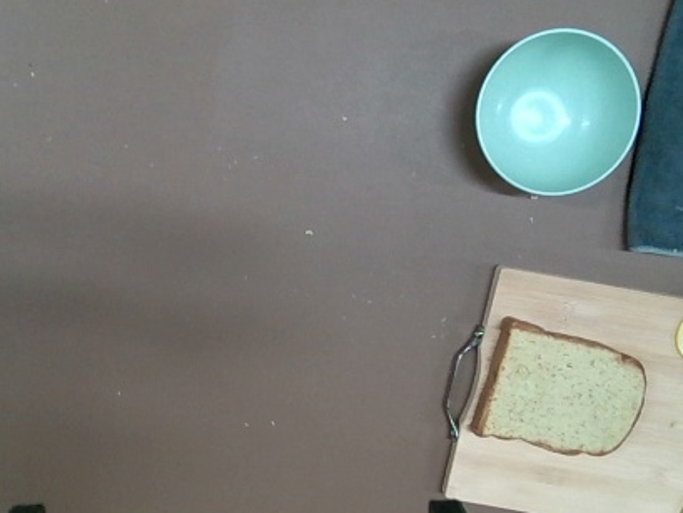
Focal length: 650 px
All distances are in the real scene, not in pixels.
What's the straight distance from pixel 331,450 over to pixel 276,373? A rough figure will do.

Just about 10 centimeters.

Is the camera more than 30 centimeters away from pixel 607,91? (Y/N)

Y

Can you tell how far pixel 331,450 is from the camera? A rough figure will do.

It's roughly 64 centimeters from the lens.

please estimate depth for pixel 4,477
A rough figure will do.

Maybe 63 centimeters.

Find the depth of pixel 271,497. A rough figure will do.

Close to 65 centimeters.

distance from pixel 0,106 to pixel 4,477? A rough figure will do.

Around 38 centimeters.

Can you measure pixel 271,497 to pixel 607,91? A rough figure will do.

Looks like 49 centimeters.

